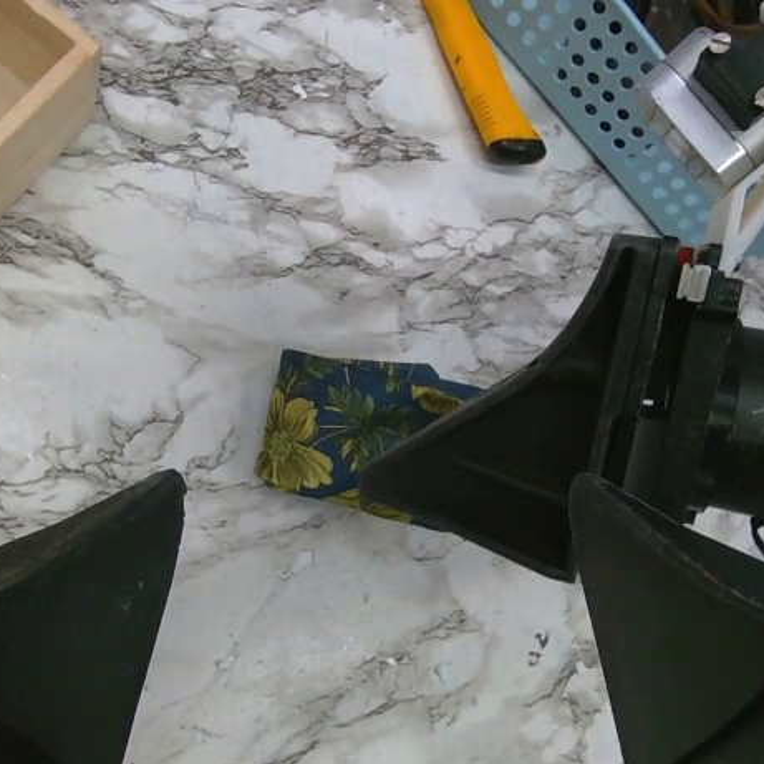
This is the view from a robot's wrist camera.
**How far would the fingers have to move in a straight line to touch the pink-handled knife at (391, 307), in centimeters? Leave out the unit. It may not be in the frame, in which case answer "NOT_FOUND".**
NOT_FOUND

